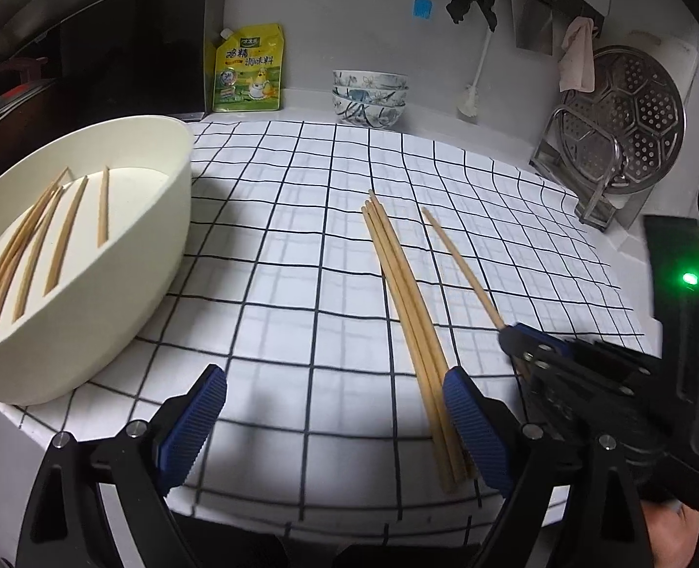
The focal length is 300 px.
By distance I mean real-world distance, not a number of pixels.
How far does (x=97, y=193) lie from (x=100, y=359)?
192 mm

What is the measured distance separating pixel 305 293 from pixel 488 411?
141mm

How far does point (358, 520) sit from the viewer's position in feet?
0.35

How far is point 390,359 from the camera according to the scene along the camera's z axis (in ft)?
0.57

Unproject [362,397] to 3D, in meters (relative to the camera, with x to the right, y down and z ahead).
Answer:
(0.008, 0.062, 0.155)

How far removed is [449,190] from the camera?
0.34 metres

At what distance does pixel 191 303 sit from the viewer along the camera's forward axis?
6.89 inches

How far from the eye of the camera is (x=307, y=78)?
0.45 metres

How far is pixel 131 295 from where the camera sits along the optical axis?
0.398 ft

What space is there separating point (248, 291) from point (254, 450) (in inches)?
4.09

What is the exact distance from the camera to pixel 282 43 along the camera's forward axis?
39.0cm

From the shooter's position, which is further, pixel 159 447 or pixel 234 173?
pixel 234 173

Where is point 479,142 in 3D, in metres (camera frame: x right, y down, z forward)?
(0.268, -0.288, 0.520)

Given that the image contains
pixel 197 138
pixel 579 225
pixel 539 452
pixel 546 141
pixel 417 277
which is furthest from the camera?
pixel 546 141

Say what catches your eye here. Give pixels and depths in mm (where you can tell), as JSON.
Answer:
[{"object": "perforated steamer plate", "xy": [638, 117]}, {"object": "cream oval basin", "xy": [160, 234], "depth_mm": 132}, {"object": "yellow seasoning pouch", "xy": [248, 68], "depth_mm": 409}]

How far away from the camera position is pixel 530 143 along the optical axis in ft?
1.69

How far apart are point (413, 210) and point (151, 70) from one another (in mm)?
512

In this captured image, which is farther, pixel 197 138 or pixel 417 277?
pixel 197 138
